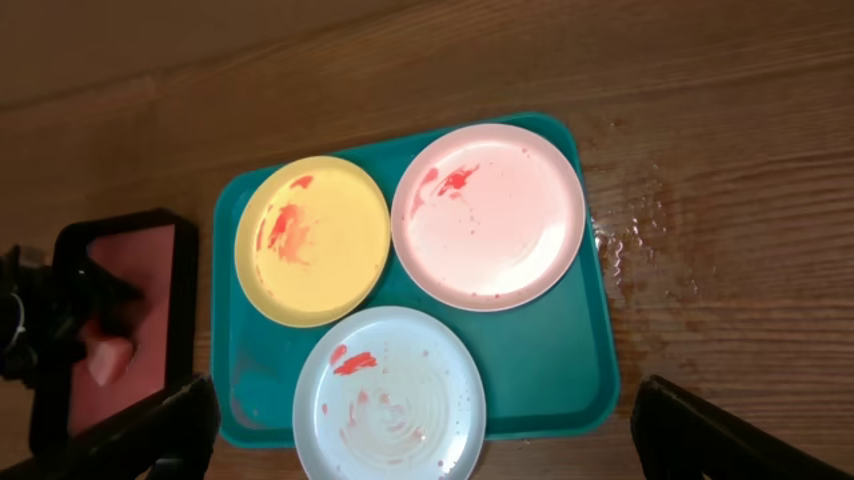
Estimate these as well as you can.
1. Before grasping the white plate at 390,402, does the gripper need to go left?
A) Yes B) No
A
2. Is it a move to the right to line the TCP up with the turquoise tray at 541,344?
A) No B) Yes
B
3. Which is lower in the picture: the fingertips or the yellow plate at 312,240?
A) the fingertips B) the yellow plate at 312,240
A
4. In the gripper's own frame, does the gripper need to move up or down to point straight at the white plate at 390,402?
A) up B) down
B
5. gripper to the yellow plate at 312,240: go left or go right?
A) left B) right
A
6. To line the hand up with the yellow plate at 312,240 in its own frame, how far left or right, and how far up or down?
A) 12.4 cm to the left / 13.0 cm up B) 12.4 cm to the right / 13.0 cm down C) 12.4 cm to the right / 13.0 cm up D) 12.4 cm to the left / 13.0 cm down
D
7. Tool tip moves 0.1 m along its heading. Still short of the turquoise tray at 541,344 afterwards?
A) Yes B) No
A
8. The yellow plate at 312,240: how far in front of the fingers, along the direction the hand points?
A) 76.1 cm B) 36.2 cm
B
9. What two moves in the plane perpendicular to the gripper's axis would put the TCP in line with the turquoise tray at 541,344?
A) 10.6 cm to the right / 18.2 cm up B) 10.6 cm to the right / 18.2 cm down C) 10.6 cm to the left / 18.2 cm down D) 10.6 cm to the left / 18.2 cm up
B
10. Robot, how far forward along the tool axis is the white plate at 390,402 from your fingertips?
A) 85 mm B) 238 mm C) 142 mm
B
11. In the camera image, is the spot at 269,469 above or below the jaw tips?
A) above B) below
B
